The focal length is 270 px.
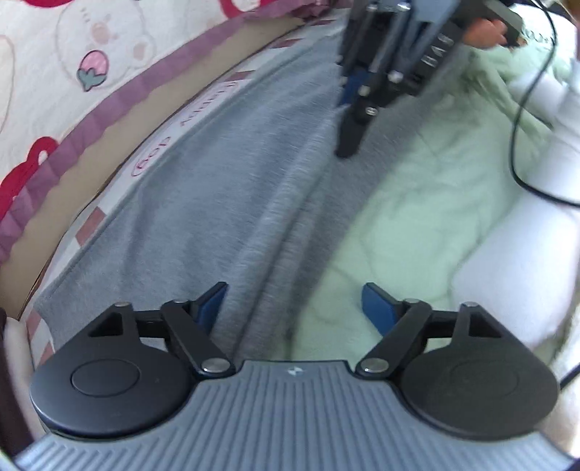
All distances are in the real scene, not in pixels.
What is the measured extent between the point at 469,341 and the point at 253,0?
2.363ft

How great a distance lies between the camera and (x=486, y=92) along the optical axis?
0.21m

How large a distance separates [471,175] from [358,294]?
12.7cm

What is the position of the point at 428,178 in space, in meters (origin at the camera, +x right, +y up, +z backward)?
(0.100, 0.040, -0.180)

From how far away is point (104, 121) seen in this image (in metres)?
0.37

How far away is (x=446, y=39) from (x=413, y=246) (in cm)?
12.4

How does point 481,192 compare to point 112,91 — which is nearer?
point 481,192

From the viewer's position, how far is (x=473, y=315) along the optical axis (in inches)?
3.24

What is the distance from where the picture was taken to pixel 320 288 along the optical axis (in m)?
0.16

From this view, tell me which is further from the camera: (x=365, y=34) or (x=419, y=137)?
(x=419, y=137)

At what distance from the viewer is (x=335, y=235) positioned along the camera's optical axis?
6.82 inches

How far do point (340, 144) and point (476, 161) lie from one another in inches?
4.41

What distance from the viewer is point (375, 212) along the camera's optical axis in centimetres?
17.8

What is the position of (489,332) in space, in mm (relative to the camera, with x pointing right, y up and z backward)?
(69, -35, -71)

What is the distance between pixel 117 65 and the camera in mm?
338

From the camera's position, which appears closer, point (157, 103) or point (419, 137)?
point (419, 137)

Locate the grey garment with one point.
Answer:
[217, 202]

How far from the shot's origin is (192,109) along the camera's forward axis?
445mm
